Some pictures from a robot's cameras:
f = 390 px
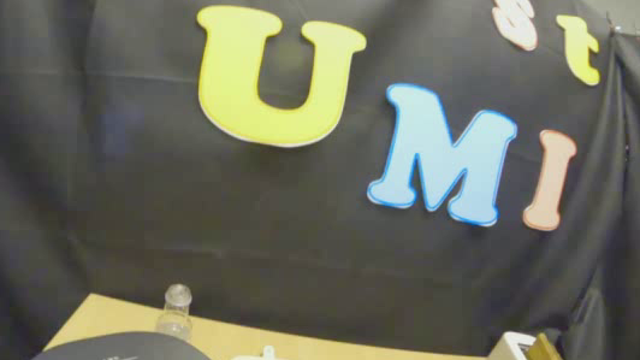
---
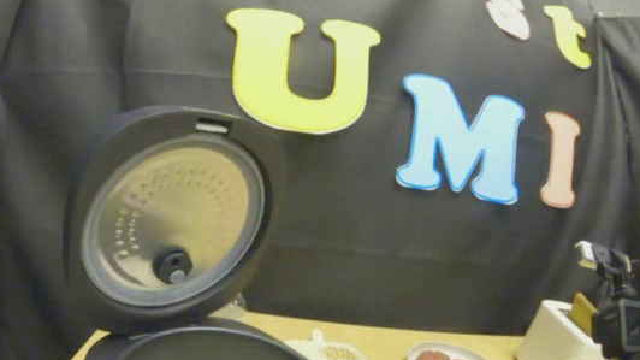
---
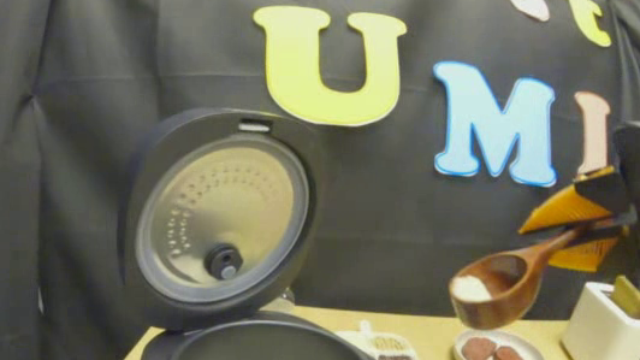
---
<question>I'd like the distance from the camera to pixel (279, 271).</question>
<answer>Around 0.481 m.</answer>
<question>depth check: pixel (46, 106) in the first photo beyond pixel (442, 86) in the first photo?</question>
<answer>No</answer>
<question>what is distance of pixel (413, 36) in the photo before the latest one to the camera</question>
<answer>About 0.946 m from the camera.</answer>
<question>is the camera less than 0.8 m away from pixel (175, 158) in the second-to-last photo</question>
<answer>Yes</answer>
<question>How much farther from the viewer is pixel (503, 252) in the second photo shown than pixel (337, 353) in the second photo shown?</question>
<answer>0.319 m more distance.</answer>
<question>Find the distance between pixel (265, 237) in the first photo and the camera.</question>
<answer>About 0.852 m from the camera.</answer>
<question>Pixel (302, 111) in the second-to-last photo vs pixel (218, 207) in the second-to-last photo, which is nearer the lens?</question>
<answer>I'd say pixel (218, 207) in the second-to-last photo.</answer>
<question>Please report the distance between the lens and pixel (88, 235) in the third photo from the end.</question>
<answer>Pixel (88, 235) in the third photo from the end sits about 0.752 m away.</answer>
